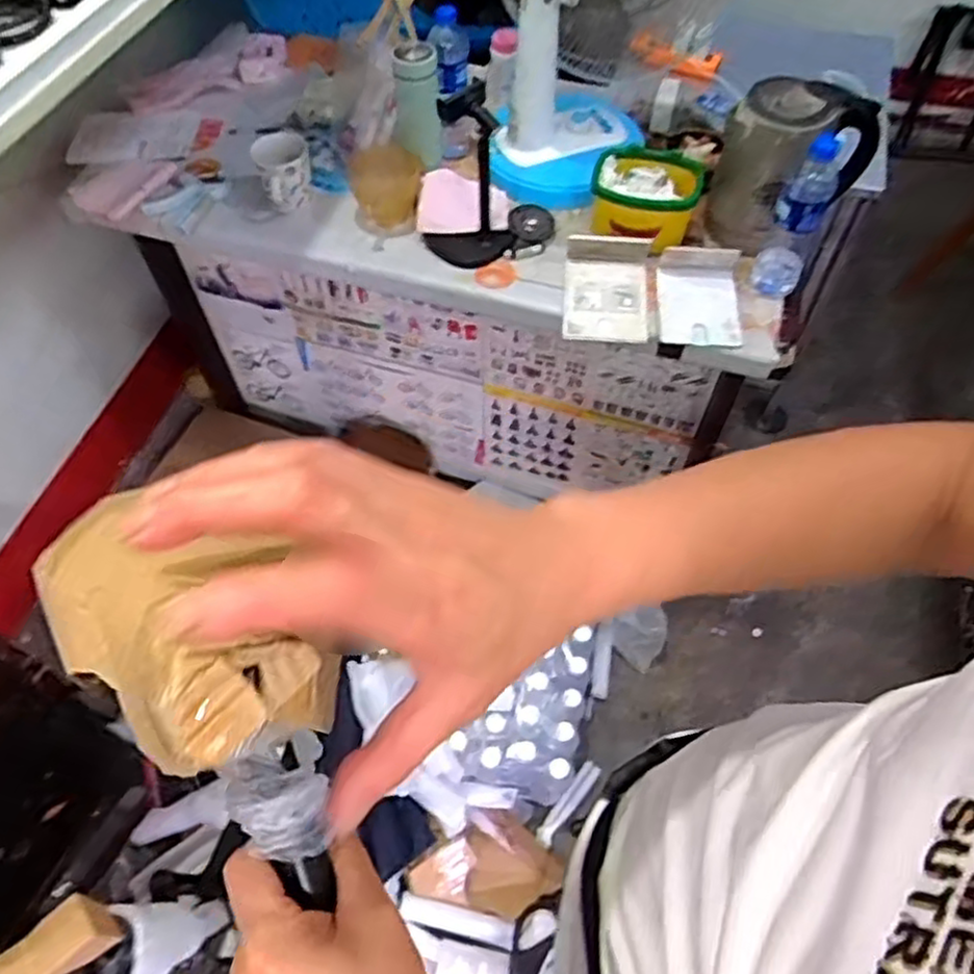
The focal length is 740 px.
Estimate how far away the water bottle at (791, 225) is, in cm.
99.7
